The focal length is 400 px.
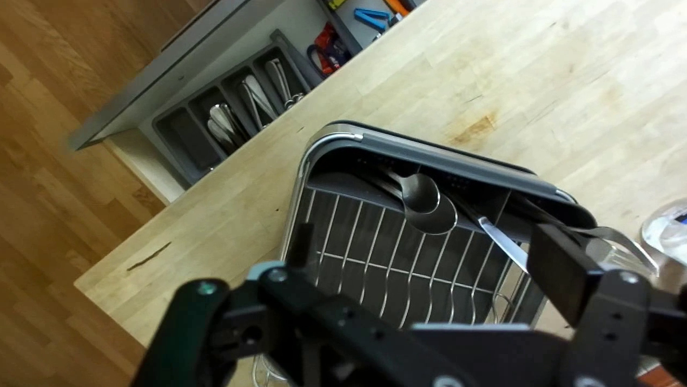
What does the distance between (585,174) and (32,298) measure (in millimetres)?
2017

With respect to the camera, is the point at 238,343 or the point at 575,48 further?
the point at 575,48

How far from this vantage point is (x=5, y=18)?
4.381 feet

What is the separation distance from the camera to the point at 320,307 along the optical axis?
93mm

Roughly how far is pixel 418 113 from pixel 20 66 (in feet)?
4.998

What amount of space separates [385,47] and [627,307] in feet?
1.461

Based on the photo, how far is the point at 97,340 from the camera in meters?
1.720

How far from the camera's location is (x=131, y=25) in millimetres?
1344

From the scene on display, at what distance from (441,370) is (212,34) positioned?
553 mm

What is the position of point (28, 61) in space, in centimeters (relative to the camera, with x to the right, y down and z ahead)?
(-108.1, -45.3, 137.6)

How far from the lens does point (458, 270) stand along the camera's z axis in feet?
1.737

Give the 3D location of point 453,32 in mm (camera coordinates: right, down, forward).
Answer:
(134, -197, 485)

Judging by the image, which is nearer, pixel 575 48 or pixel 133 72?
pixel 575 48

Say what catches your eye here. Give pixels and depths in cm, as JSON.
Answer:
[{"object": "cutlery tray", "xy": [184, 137], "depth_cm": 69.5}]

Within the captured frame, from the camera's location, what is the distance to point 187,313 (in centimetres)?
9.8

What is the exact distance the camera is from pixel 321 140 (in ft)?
1.310

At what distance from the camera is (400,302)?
1.783 feet

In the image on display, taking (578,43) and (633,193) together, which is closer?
(578,43)
